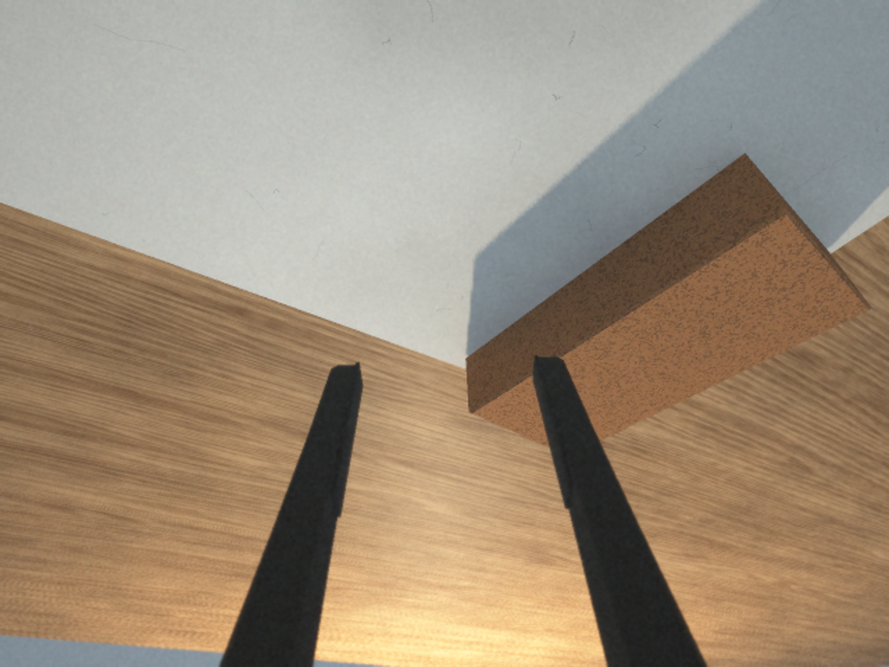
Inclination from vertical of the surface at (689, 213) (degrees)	0
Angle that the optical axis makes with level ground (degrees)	41
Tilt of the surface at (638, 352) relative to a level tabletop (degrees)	0
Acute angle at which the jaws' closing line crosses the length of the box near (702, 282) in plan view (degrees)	49
